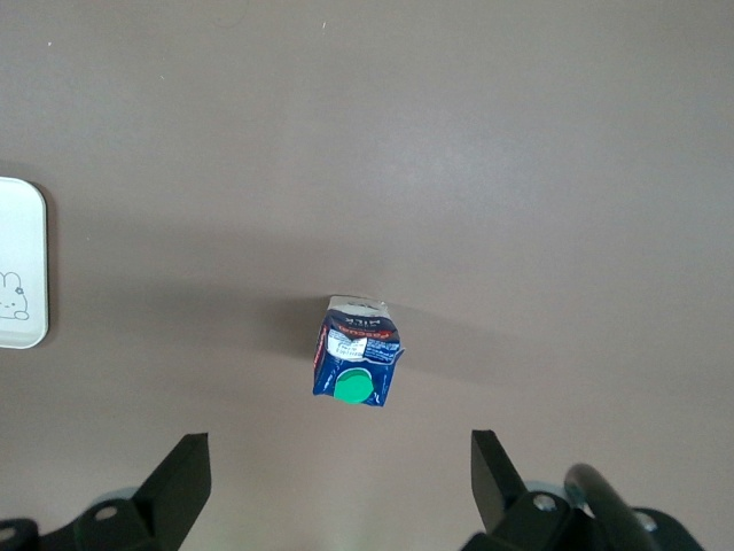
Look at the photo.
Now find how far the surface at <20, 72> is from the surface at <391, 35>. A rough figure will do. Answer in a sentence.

The surface at <20, 72> lies at a distance from the surface at <391, 35> of about 446 mm.

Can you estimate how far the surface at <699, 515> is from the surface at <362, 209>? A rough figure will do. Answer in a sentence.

Going straight from the surface at <362, 209> to the surface at <699, 515> covers 658 mm.

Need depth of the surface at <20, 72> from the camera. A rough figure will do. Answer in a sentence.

The z-distance from the camera to the surface at <20, 72> is 527 mm.

